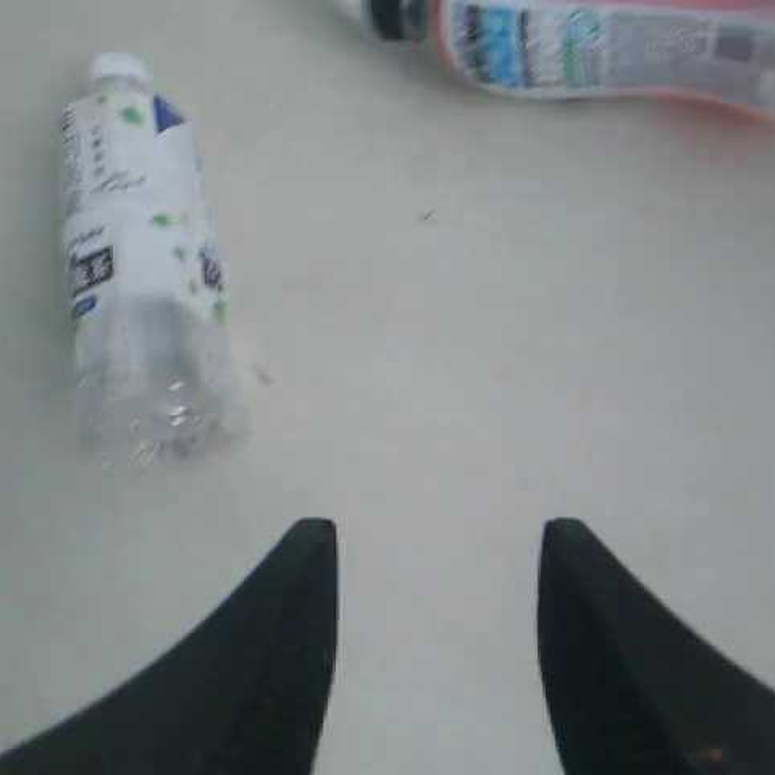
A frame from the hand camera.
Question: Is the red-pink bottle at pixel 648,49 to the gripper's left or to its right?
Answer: Right, I think.

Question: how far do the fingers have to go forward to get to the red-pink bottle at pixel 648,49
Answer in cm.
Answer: 22.3 centimetres forward.

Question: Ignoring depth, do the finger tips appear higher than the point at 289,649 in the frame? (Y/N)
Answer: Y.

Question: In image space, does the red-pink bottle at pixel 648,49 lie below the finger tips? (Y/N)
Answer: N.

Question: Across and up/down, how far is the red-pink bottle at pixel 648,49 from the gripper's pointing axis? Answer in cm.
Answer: It's 8.4 centimetres right and 7.5 centimetres up.

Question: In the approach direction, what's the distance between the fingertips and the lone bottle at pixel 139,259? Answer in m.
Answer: I'd say 0.222 metres.

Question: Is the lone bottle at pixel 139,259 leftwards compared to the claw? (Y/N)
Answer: Y

